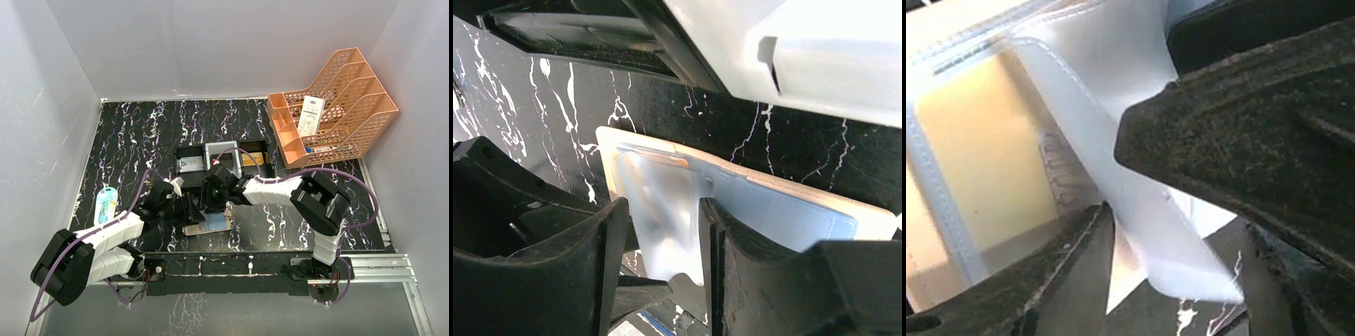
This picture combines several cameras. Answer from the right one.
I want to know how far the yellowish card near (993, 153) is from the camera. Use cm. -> The depth is 12.4 centimetres.
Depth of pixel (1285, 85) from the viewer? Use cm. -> 8.8 centimetres from the camera.
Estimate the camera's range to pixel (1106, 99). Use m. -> Its depth is about 0.137 metres.
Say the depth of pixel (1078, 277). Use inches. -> It's 4.5 inches away.
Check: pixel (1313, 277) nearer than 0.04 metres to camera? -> No
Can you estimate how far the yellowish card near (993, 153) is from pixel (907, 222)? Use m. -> Roughly 0.022 metres in a straight line.
